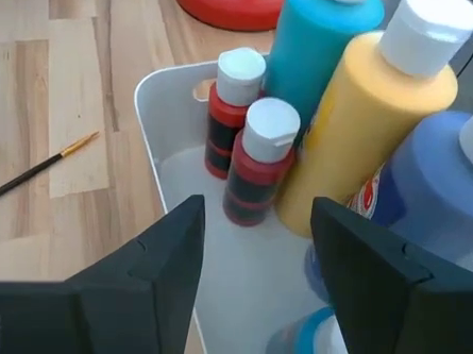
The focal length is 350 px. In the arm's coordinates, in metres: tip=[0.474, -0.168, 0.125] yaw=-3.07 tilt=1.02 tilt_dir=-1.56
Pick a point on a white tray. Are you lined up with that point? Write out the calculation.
White tray: at (254, 295)
Spot straight below the gripper: (226, 322)
Offset right in the picture ~ 0.018 m
Offset up in the picture ~ 0.017 m
Picture right, in the arm's axes = (cos(yaw), sin(yaw)) = (cos(-3.07), sin(-3.07)) = (-0.997, -0.072)
Picture up, in the arm's axes = (-sin(yaw), cos(yaw)) = (0.072, -0.997)
Move = offset right * picture right + offset up * picture up = 0.018 * (-0.997, -0.072) + 0.017 * (0.072, -0.997) = (-0.017, -0.018) m
Target = tip + move = (0.474, -0.168) + (-0.017, -0.018) = (0.457, -0.186) m
Distance to move = sqrt((-0.017)**2 + (-0.018)**2) = 0.025 m
Lined up (within 0.02 m)? 0.025 >= 0.02, so no
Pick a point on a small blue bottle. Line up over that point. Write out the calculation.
Small blue bottle: at (333, 9)
Spot straight below the gripper: (226, 322)
Offset right in the picture ~ 0.033 m
Offset up in the picture ~ 0.100 m
Picture right, in the arm's axes = (cos(yaw), sin(yaw)) = (cos(-3.07), sin(-3.07)) = (-0.997, -0.072)
Picture up, in the arm's axes = (-sin(yaw), cos(yaw)) = (0.072, -0.997)
Move = offset right * picture right + offset up * picture up = 0.033 * (-0.997, -0.072) + 0.100 * (0.072, -0.997) = (-0.026, -0.102) m
Target = tip + move = (0.474, -0.168) + (-0.026, -0.102) = (0.448, -0.270) m
Distance to move = sqrt((-0.026)**2 + (-0.102)**2) = 0.105 m
Lined up before the move (within 0.02 m)? 0.105 >= 0.02, so no
